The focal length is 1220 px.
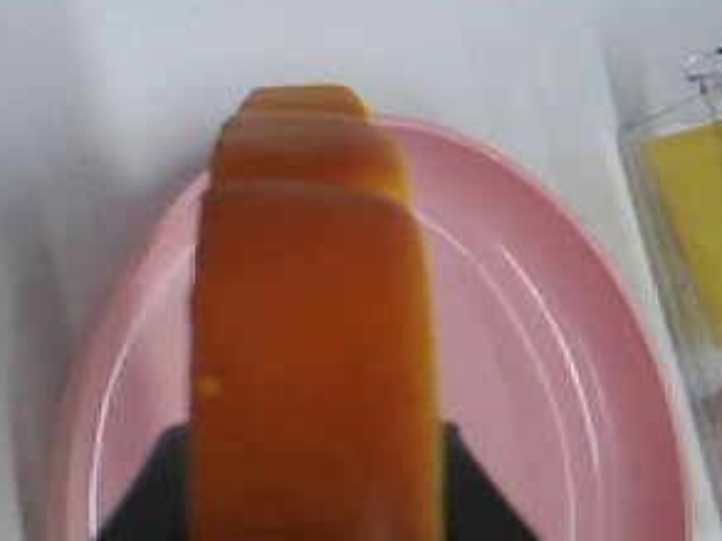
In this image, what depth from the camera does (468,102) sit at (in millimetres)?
412

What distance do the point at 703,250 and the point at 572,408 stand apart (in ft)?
0.270

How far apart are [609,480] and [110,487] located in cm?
17.3

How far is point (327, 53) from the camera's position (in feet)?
1.241

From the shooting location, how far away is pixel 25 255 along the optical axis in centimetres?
30.8

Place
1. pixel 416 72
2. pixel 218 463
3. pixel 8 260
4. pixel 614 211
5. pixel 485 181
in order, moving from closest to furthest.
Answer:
1. pixel 218 463
2. pixel 8 260
3. pixel 485 181
4. pixel 416 72
5. pixel 614 211

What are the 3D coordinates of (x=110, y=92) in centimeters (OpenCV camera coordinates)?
(-6.9, -4.9, 33.0)

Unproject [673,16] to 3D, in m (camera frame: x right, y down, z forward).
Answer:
(0.124, -0.101, 0.487)

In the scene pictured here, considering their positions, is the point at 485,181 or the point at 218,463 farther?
the point at 485,181

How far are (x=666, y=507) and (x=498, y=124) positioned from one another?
13.5 centimetres

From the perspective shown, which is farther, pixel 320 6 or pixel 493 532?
pixel 320 6

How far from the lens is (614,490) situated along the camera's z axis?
0.398 metres

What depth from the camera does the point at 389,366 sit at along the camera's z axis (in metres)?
0.086

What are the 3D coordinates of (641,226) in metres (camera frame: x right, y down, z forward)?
(0.102, -0.017, 0.453)

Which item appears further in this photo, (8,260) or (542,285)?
(542,285)

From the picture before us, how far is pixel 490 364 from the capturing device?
0.388m

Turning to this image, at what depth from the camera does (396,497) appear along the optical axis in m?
0.085

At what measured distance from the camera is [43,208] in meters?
0.313

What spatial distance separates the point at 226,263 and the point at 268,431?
0.013 meters

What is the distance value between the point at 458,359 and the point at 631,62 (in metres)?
0.156

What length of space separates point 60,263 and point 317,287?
0.239 m

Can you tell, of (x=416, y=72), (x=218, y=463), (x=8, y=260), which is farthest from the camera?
(x=416, y=72)

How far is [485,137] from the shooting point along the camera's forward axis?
1.359ft
